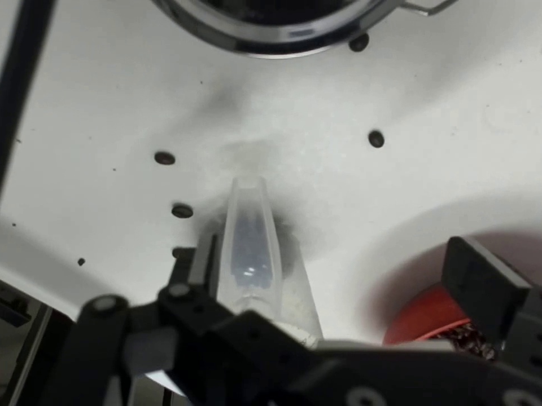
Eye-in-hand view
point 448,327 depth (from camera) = 26.3cm
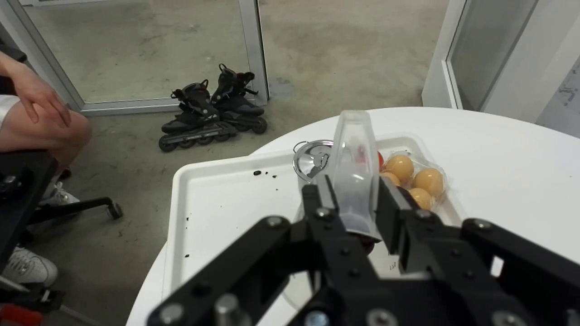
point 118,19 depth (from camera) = 232.8cm
